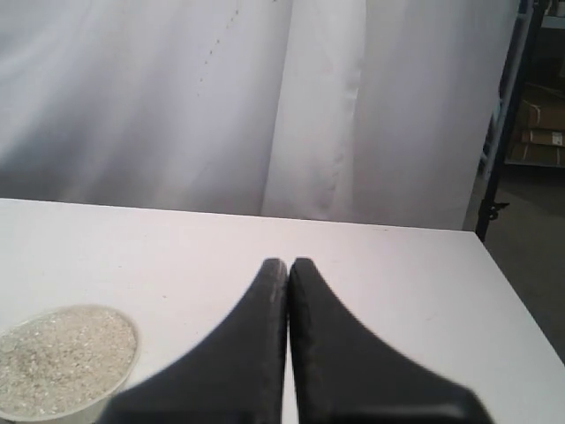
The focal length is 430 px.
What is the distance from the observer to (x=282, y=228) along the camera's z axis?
699mm

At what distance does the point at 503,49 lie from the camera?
78.1 cm

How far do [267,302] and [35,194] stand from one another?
0.948 m

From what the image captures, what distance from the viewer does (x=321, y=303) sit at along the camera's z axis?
0.309 ft

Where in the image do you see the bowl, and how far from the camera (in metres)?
[66,359], 0.357 metres

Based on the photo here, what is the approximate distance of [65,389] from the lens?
13.30 inches

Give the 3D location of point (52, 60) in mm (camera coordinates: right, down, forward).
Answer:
(-418, -243, 801)

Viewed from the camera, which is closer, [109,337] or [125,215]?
[109,337]

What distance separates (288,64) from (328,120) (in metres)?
0.127

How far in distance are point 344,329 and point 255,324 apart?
0.68 inches

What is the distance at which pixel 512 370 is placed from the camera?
0.464m

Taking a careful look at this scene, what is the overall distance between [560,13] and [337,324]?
1268 millimetres

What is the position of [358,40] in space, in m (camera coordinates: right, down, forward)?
(0.136, -0.271, 0.771)

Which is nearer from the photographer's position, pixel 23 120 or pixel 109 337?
pixel 109 337

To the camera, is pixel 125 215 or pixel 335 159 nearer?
pixel 125 215

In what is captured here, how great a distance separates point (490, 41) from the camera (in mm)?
775

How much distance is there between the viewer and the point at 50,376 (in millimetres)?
344

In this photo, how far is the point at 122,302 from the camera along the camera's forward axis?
511 millimetres
